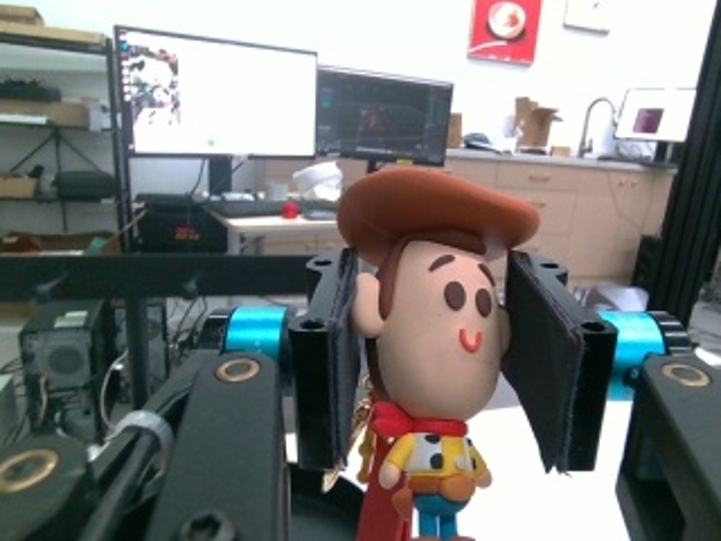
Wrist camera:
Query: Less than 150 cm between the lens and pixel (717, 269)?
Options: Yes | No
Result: No
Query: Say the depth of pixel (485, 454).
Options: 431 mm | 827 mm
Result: 431 mm
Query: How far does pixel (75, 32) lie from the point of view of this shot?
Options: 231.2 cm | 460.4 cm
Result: 231.2 cm
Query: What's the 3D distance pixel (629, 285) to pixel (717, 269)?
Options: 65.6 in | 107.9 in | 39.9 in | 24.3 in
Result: 39.9 in
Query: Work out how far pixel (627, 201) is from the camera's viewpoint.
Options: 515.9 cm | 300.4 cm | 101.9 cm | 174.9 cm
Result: 300.4 cm
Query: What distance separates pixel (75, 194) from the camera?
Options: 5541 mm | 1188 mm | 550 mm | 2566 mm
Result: 2566 mm
